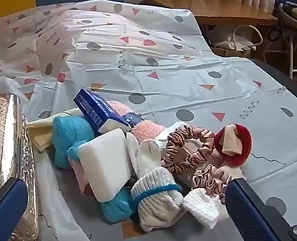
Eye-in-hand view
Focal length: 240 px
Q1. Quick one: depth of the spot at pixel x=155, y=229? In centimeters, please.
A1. 24.6 cm.

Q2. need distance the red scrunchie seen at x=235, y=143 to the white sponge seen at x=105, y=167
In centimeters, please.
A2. 14.0 cm.

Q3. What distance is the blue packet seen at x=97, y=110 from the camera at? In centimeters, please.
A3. 29.8 cm.

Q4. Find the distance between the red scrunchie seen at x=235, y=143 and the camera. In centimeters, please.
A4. 25.3 cm.

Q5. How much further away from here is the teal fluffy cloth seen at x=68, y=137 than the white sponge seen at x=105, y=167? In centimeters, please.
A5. 5.8 cm.

